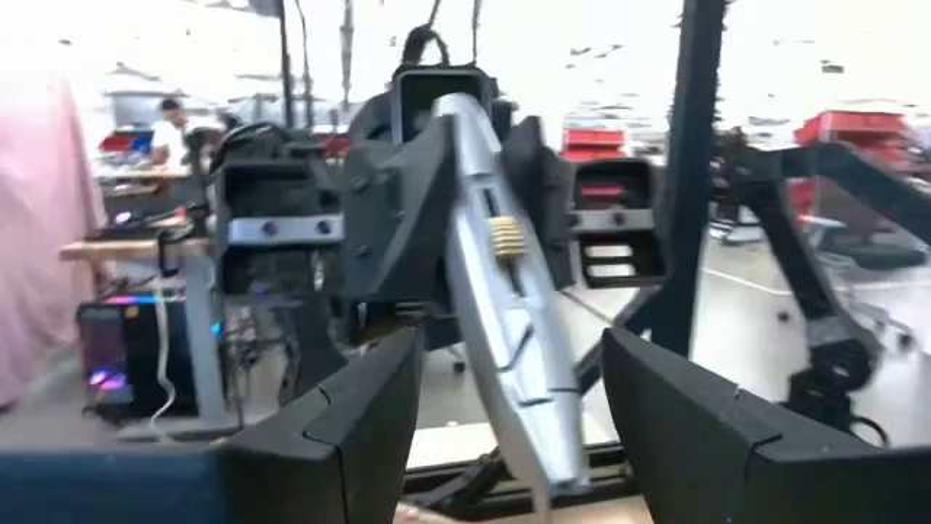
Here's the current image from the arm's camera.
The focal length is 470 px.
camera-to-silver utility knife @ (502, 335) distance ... 124 mm
